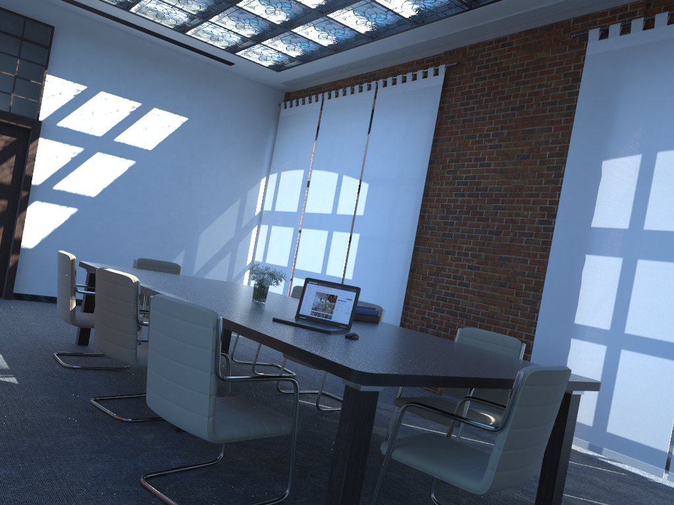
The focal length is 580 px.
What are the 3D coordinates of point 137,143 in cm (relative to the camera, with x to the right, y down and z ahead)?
(-296, -197, 866)

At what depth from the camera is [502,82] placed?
6294mm

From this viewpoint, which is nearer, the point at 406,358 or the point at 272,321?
the point at 406,358

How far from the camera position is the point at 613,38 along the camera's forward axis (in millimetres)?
5261

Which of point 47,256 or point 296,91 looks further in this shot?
point 296,91

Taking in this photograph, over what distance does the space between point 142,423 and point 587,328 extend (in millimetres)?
3723

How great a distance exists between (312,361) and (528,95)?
468 cm

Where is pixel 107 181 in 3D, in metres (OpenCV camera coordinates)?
(-3.33, -1.37, 8.47)

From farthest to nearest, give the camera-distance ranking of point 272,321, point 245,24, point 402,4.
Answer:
point 245,24
point 402,4
point 272,321

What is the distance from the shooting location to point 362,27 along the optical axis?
6846 millimetres

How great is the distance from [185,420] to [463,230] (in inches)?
180

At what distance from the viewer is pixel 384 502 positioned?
3092 mm

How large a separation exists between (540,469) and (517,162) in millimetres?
3149

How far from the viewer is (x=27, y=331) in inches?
235

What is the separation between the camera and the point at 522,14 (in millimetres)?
5783

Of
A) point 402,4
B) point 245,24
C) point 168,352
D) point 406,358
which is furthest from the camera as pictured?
point 245,24

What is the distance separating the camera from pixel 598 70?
5.33m

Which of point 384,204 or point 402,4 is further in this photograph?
point 384,204

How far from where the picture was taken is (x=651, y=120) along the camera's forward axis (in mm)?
4886

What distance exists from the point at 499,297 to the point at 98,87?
20.5 feet

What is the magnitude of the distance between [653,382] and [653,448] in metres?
0.51

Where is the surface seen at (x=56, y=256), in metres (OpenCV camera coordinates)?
(-3.93, -0.27, 8.19)

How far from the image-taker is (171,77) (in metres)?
8.84
